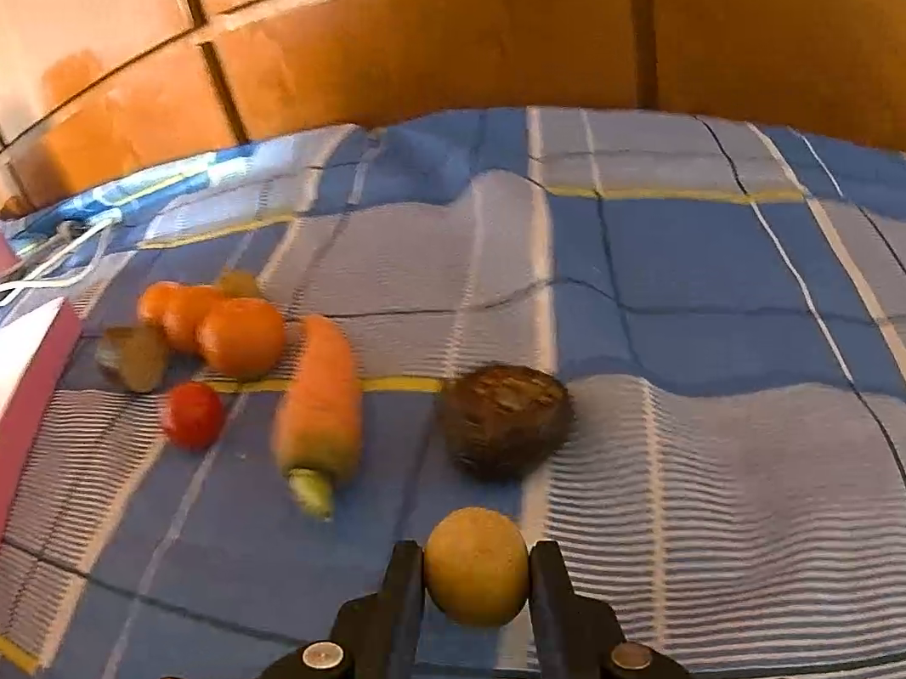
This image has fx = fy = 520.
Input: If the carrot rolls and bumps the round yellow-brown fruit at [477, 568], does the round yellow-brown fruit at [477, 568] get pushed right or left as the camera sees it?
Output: right
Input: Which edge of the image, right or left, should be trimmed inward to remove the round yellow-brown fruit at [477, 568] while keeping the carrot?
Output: right
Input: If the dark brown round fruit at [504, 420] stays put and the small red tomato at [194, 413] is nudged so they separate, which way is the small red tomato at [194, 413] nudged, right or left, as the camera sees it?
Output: left
